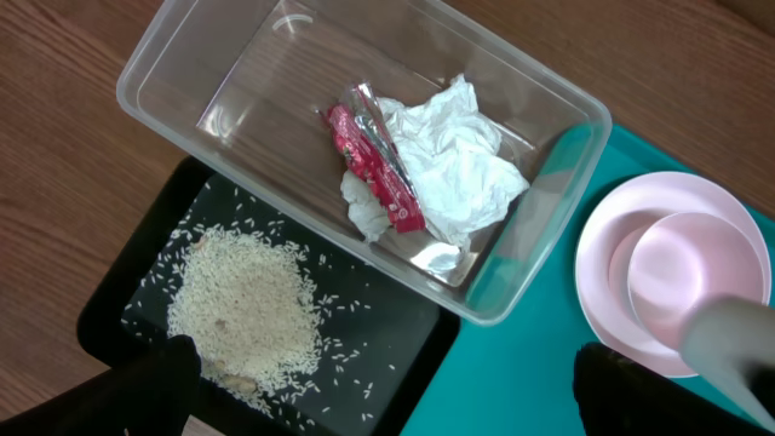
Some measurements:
the shallow black rectangular plastic tray seen at (407, 328) ahead of fingertips along the tool axis (cm): 21
the red wrapper seen at (365, 144) distance along gripper axis (cm): 25
forward gap from the jaw tips along the gripper's axis to the pink plate seen at (660, 194) (cm): 27
the shallow black rectangular plastic tray seen at (407, 328) left or right of hand: right
the pink plate seen at (660, 194) offset left or right of the jaws (cm): right by 26
